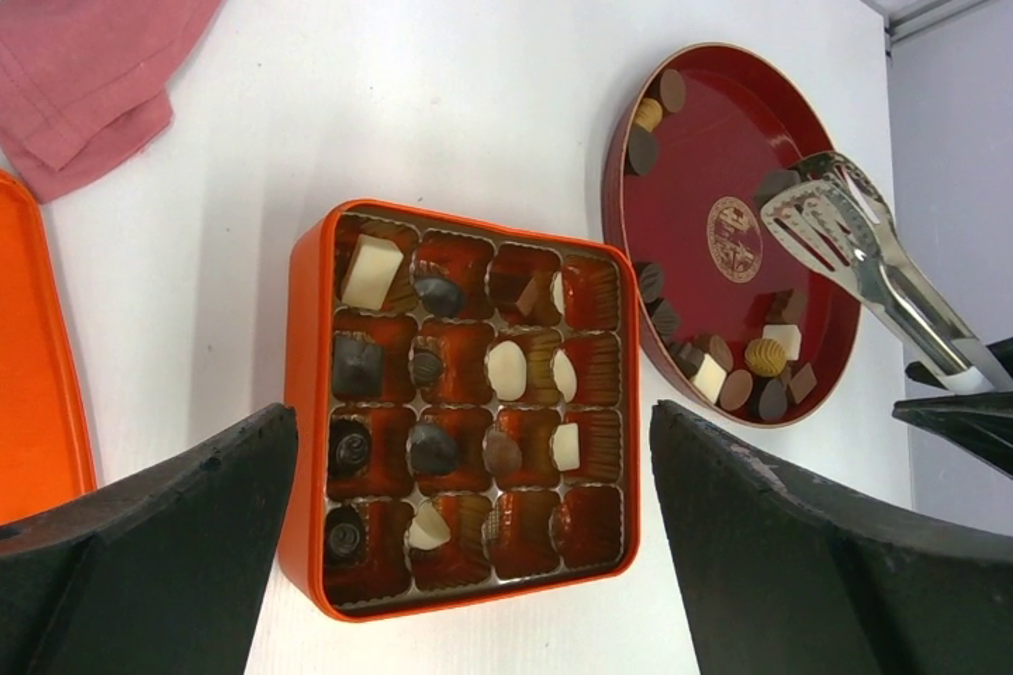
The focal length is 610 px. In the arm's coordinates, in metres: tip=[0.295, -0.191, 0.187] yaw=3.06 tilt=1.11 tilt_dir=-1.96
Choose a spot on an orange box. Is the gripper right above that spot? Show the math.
Orange box: at (542, 523)
Going straight down, the gripper lands at: (323, 422)
Gap right in the image ≈ 0.125 m
Gap up in the image ≈ -0.053 m
Image right, in the arm's axes = (cos(yaw), sin(yaw)) = (cos(3.06), sin(3.06)) = (-0.997, 0.082)
Image up, in the arm's axes = (-sin(yaw), cos(yaw)) = (-0.082, -0.997)
Move = gap right × image right + gap up × image up = 0.125 × (-0.997, 0.082) + (-0.053) × (-0.082, -0.997) = (-0.120, 0.063) m
Target = tip + move = (0.295, -0.191) + (-0.120, 0.063) = (0.175, -0.128) m
Length of the move = √((-0.120)² + 0.063²) = 0.136 m
Lined up (within 0.02 m)? 0.136 ≥ 0.02, so no
